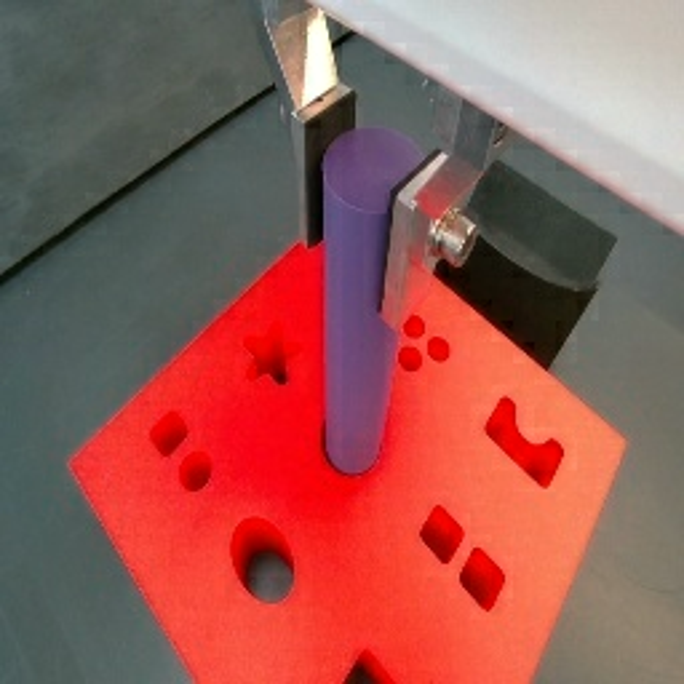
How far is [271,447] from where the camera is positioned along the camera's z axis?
236 millimetres

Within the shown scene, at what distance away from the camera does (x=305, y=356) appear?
0.263m

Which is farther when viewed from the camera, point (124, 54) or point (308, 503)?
point (124, 54)

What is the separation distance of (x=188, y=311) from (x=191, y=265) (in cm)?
3.7

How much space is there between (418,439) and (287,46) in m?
0.173

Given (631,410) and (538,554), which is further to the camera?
(631,410)

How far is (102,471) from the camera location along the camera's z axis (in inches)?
8.90

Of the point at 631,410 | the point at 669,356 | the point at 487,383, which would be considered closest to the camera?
the point at 487,383

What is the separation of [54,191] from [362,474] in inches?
12.64

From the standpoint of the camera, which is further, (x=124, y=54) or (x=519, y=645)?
(x=124, y=54)

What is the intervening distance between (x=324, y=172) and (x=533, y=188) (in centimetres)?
30.3

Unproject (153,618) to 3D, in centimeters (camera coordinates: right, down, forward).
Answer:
(-10.4, 11.9, 24.0)

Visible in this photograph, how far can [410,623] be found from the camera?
0.653 feet

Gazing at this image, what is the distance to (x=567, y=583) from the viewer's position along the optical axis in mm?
209

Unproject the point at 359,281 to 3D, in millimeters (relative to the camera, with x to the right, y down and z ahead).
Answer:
(8, -16, 138)

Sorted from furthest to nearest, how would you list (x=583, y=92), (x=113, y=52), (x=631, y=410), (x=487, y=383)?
1. (x=113, y=52)
2. (x=631, y=410)
3. (x=487, y=383)
4. (x=583, y=92)

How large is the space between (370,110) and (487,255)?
225 millimetres

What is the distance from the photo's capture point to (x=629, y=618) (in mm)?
248

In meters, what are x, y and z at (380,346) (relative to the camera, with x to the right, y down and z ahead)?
(0.018, 0.000, 0.161)

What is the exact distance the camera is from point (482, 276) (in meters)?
0.318

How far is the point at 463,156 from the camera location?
0.359 ft

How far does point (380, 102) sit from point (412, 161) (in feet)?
1.243

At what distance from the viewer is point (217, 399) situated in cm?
24.8
